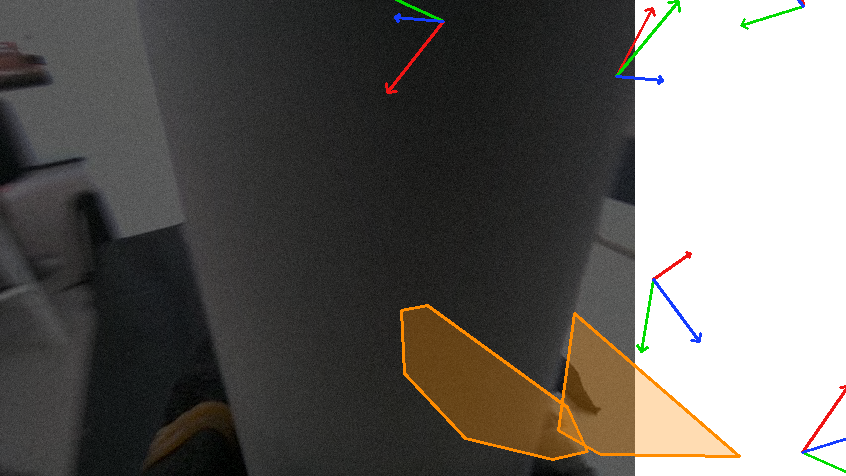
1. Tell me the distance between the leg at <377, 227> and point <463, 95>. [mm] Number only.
16
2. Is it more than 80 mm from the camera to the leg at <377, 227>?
No.
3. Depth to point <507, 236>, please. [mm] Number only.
47
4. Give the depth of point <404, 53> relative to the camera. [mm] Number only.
39
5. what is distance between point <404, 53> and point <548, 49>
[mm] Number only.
14
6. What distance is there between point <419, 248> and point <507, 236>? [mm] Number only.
11
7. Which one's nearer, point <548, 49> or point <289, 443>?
point <548, 49>
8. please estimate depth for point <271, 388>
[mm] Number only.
61
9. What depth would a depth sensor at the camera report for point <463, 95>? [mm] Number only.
40
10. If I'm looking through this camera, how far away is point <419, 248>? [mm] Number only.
47
